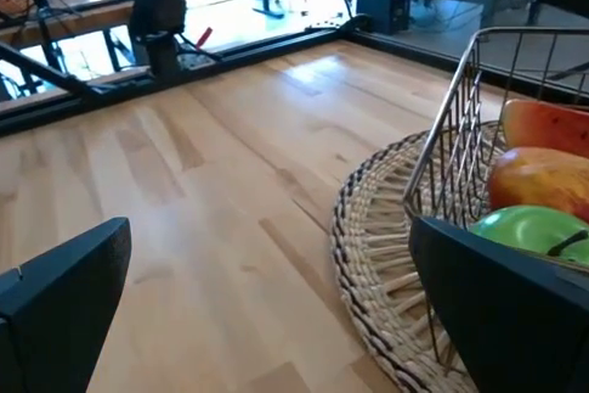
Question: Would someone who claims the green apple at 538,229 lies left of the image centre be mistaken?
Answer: yes

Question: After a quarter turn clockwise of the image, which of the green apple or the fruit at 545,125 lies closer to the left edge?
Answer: the green apple

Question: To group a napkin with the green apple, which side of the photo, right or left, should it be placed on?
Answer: right

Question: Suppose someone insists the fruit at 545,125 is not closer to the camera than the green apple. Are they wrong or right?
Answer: right

